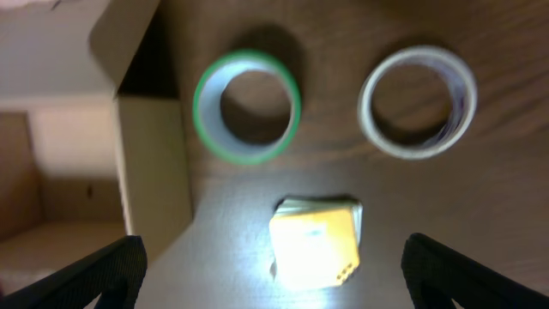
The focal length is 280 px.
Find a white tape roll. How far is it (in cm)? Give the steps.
Location: (433, 57)
Edge pixels: (380, 64), (457, 141)
Apparent span = √((457 − 380)² + (141 − 64)²) = 109 px
True span ≈ 8.9 cm
Depth = focal length × true span / apparent span = 280 × 8.9 / 109 = 22.9 cm
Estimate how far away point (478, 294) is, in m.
0.061
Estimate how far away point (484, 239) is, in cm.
26.3
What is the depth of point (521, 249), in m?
0.260
